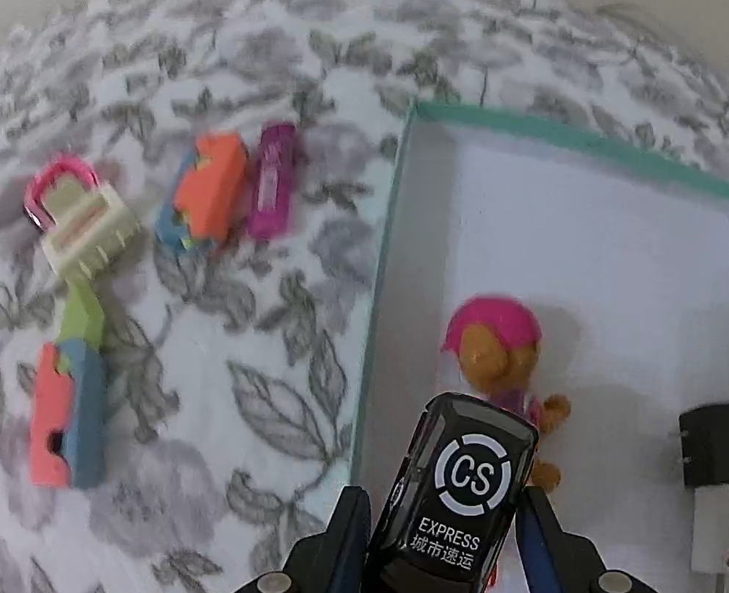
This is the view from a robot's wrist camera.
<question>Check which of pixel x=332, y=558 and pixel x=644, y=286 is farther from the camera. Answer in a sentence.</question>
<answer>Between pixel x=332, y=558 and pixel x=644, y=286, the one lying at greater depth is pixel x=644, y=286.</answer>
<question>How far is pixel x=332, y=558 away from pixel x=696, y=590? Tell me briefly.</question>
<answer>The distance separating pixel x=332, y=558 and pixel x=696, y=590 is roughly 0.195 m.</answer>
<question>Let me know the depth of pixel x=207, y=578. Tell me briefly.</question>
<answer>By my estimate, pixel x=207, y=578 is 0.157 m from the camera.</answer>
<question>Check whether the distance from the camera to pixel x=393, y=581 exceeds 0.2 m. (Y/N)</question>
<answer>N</answer>
